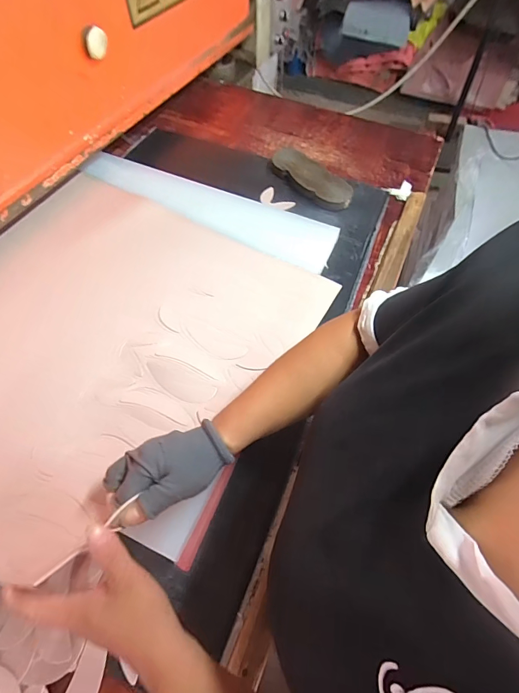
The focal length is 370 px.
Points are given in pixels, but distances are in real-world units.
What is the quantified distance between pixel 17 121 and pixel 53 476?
56.0 cm

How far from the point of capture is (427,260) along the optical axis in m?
0.985

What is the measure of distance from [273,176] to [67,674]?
834mm

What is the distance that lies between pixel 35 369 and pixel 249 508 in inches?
13.65

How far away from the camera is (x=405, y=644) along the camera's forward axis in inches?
6.79

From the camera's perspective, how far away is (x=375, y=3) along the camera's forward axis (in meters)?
1.946

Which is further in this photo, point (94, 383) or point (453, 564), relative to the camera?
point (94, 383)

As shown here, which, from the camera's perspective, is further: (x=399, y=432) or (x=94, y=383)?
(x=94, y=383)

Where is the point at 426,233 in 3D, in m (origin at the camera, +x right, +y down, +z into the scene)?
(0.625, -0.421, 1.388)

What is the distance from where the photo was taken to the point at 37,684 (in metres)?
0.354

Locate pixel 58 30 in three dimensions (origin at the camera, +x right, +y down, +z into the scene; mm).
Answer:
(-320, -503, 591)

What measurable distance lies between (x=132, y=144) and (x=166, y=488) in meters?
0.828

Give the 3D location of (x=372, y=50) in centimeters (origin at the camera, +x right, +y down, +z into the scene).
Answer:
(69.0, -181.3, 227.6)

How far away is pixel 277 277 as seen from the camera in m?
0.612

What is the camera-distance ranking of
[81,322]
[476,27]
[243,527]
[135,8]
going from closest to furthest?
[243,527], [81,322], [135,8], [476,27]

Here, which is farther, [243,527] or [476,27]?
[476,27]

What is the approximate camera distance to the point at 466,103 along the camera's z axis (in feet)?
6.602

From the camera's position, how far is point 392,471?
0.220 metres

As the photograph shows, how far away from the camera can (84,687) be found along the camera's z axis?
36.0cm

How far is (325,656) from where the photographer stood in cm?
20.3

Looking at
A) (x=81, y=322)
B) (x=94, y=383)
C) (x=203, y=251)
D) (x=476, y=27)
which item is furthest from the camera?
(x=476, y=27)

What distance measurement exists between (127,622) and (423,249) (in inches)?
56.52

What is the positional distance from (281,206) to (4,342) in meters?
0.547
